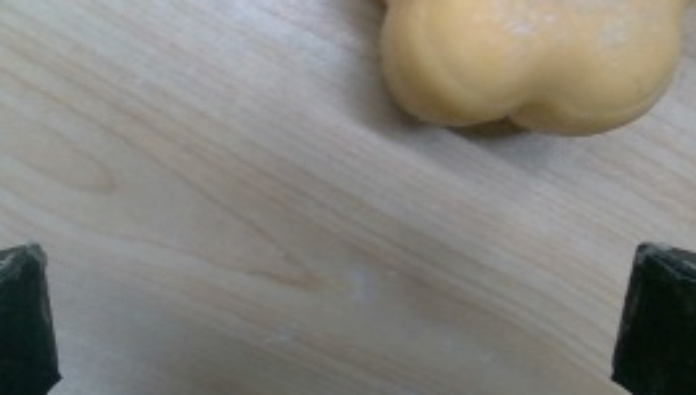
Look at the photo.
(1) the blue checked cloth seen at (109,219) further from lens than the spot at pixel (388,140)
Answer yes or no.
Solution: can't see any blue checked cloth
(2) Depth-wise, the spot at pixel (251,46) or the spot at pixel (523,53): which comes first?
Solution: the spot at pixel (523,53)
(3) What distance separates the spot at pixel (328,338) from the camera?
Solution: 135 mm
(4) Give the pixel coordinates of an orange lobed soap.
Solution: (547,19)
